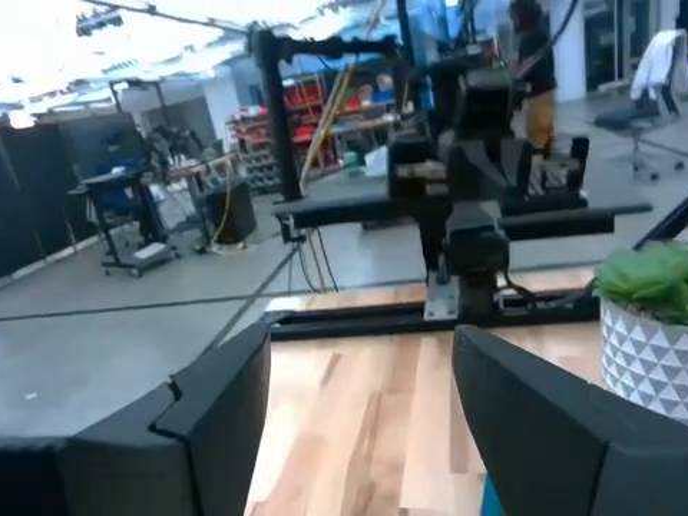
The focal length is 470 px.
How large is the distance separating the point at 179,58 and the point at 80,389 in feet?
11.947

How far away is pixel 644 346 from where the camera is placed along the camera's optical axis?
1.379ft

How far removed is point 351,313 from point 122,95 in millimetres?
5074

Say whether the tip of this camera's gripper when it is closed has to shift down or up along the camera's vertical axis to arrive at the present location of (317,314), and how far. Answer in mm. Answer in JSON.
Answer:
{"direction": "down", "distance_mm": 78}

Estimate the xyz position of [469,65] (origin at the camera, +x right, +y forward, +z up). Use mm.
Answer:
(124, 468, 192)

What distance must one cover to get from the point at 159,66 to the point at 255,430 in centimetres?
552.5

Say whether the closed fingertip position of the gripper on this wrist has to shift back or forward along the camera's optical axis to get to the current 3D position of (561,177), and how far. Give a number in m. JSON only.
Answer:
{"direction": "forward", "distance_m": 0.347}

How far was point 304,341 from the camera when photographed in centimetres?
76.1

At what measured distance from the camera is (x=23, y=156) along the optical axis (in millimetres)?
4380

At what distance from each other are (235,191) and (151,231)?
0.923 m

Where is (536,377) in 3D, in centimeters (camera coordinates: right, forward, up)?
(3.2, 7.8, -2.0)

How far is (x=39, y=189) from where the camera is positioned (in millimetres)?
4526

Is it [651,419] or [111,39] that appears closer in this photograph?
[651,419]

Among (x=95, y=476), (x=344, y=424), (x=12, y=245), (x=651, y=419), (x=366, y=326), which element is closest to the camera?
(x=95, y=476)

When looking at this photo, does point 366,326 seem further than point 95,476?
Yes

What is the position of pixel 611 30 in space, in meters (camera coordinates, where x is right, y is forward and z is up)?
(2.481, 4.427, 2.115)

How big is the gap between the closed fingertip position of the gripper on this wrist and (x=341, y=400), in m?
0.514

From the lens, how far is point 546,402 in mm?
70

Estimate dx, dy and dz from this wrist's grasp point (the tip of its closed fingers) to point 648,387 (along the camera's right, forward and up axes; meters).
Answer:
(0.274, 0.325, -0.099)

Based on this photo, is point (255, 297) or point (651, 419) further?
point (255, 297)

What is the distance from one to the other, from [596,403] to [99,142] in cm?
531.8

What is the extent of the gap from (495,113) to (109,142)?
197.17 inches

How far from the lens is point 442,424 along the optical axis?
52.0 centimetres

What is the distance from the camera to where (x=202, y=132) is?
5.045 m

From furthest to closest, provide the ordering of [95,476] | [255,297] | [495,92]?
[255,297]
[495,92]
[95,476]

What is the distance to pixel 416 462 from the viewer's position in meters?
0.476

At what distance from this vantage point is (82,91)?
15.674 feet
